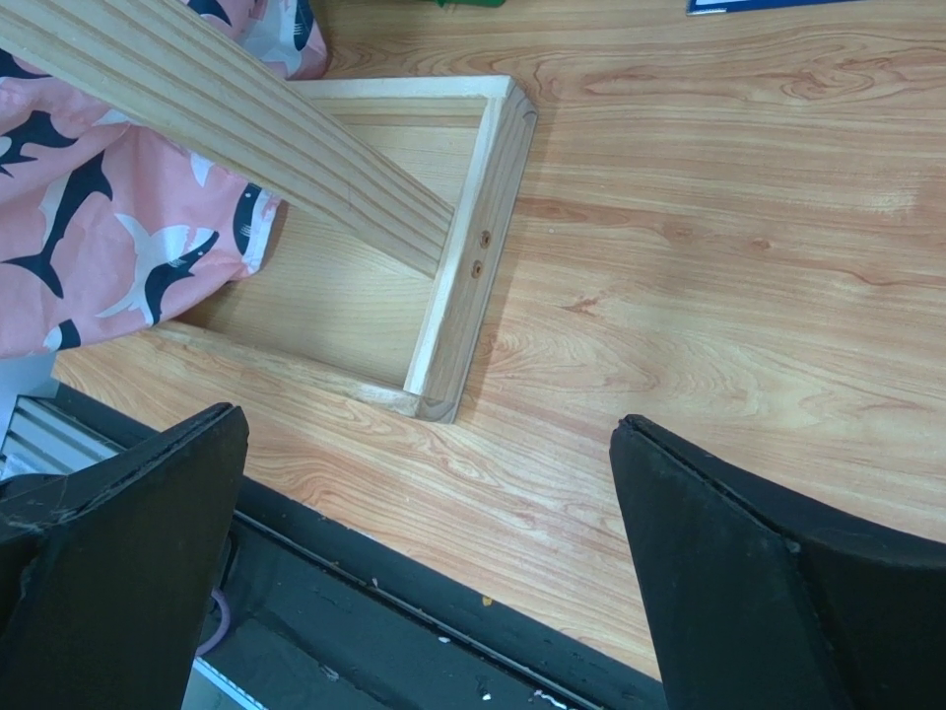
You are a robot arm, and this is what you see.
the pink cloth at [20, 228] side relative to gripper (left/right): left
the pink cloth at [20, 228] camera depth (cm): 44.7
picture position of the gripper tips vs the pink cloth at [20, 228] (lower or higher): lower
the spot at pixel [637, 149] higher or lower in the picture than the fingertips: higher
